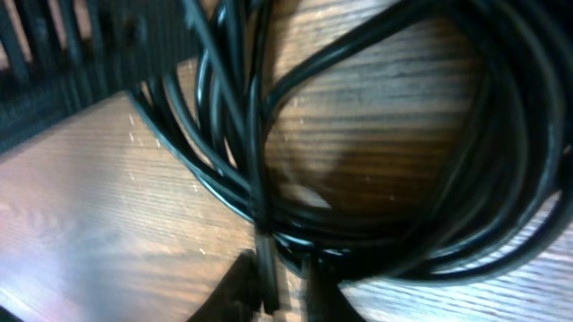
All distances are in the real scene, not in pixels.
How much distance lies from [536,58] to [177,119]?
0.120 meters

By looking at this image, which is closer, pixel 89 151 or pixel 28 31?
pixel 28 31

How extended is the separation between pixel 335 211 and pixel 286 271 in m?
0.045

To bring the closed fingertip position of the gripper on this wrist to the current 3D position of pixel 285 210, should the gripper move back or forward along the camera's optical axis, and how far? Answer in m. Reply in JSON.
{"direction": "forward", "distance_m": 0.018}

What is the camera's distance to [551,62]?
63 mm

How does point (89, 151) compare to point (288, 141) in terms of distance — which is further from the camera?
point (89, 151)

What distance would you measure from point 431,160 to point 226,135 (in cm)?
7.1

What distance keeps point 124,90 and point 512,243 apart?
0.362 ft

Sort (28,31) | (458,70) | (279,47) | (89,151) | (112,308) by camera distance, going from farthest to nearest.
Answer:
(112,308) → (89,151) → (279,47) → (458,70) → (28,31)

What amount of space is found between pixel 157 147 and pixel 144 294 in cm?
14.3

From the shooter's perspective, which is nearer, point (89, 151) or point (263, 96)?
point (263, 96)

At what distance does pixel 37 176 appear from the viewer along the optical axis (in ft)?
0.791

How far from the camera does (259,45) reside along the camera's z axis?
96 mm

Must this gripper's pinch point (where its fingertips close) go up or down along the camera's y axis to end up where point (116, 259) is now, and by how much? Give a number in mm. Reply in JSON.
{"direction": "down", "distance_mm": 44}

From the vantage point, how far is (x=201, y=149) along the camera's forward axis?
11.5 cm

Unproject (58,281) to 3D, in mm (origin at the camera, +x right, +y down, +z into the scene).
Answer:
(-254, 137, 324)

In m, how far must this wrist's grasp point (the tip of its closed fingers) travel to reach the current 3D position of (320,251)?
0.018

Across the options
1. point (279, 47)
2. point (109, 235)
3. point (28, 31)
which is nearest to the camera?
point (28, 31)

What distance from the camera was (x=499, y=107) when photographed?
72 millimetres

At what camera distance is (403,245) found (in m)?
0.090

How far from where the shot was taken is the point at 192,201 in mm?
152

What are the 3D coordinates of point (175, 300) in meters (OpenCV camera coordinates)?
(-0.077, 0.099, 0.203)

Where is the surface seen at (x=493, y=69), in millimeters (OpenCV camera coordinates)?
(50, -22, 69)

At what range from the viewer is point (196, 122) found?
120mm

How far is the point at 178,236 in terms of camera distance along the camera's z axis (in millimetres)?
170

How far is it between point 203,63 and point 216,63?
1.2 cm

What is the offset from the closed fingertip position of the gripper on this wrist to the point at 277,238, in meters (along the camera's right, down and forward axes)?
(-0.002, -0.004, 0.018)
